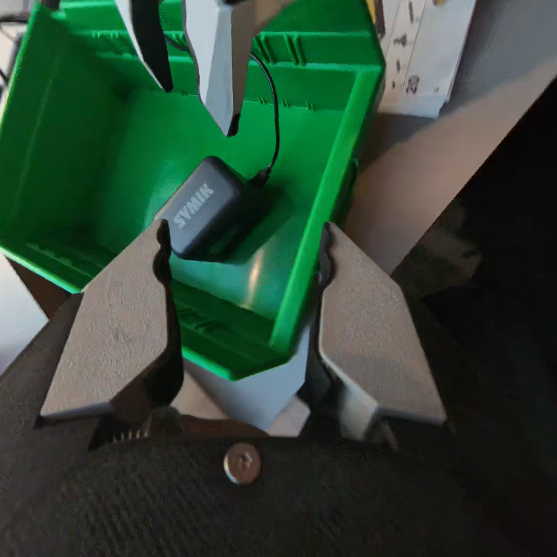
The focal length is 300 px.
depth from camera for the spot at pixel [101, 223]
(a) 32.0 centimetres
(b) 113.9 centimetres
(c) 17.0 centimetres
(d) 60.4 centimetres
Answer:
(a) 32.0 centimetres
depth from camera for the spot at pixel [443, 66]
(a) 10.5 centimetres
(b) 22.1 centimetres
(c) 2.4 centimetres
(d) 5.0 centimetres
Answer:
(b) 22.1 centimetres
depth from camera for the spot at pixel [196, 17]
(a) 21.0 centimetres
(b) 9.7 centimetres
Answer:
(b) 9.7 centimetres
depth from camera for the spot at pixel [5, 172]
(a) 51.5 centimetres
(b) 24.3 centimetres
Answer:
(b) 24.3 centimetres
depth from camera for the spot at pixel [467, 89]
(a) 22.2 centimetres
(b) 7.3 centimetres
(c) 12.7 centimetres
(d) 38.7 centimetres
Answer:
(a) 22.2 centimetres
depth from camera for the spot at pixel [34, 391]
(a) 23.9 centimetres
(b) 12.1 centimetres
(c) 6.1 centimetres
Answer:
(c) 6.1 centimetres
